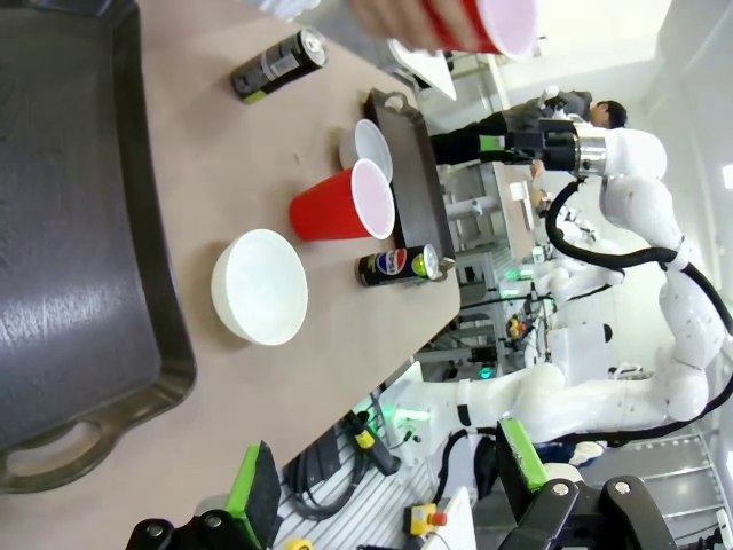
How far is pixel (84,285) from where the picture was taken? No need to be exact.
Along the camera's viewing axis, pixel (84,285) is 267mm out.
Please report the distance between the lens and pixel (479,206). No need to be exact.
The camera sees pixel (479,206) at a depth of 2385mm.
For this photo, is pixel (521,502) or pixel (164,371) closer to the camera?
Between pixel (164,371) and pixel (521,502), the nearer to the camera turns out to be pixel (521,502).
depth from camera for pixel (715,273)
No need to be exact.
Seen from the camera, pixel (715,273) lies at a depth of 2791mm.
